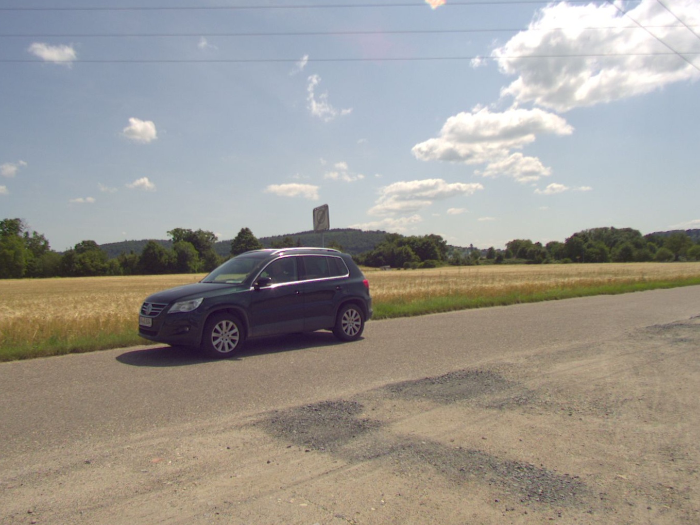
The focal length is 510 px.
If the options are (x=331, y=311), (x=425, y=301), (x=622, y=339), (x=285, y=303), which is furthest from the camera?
(x=425, y=301)

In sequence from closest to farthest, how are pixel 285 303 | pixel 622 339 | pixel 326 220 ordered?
1. pixel 285 303
2. pixel 622 339
3. pixel 326 220

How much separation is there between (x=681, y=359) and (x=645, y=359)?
52 centimetres

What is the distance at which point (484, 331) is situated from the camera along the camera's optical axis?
1101cm

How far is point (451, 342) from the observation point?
9.30m

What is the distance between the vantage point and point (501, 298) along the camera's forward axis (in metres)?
19.4

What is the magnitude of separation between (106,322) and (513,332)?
8357 millimetres

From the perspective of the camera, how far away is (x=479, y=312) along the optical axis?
49.9 ft

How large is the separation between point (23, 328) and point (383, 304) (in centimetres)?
679

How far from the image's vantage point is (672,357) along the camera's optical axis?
828cm

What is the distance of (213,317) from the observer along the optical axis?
7615 mm

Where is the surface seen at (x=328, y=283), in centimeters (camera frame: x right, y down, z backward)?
(-39, 35, -890)

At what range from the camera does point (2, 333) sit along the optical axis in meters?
8.89

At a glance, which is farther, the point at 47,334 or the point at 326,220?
the point at 326,220

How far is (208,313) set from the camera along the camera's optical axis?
7749mm

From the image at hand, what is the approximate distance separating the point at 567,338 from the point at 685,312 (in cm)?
711

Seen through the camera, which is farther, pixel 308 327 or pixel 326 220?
pixel 326 220

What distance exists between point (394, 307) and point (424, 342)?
1.07 meters

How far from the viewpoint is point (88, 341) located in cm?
874

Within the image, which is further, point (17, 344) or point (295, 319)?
point (17, 344)

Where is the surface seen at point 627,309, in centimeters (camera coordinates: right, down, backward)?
(782, 129, -1579)

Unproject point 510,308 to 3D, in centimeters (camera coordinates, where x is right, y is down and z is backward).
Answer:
(474, 135, -1613)

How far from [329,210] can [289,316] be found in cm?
556
